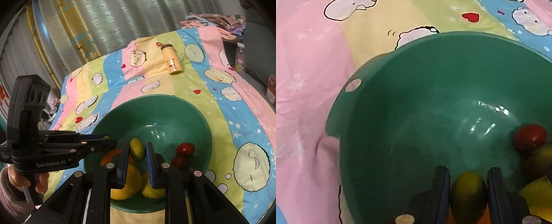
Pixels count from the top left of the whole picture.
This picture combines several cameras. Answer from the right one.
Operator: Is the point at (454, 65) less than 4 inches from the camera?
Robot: no
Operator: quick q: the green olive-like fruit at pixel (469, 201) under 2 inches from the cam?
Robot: no
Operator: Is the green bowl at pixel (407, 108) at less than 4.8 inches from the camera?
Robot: no
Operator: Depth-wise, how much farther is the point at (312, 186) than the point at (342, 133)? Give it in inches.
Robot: Just about 1.6 inches.
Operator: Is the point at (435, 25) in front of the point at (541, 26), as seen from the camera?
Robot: yes
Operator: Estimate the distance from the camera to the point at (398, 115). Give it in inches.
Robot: Around 8.0 inches.
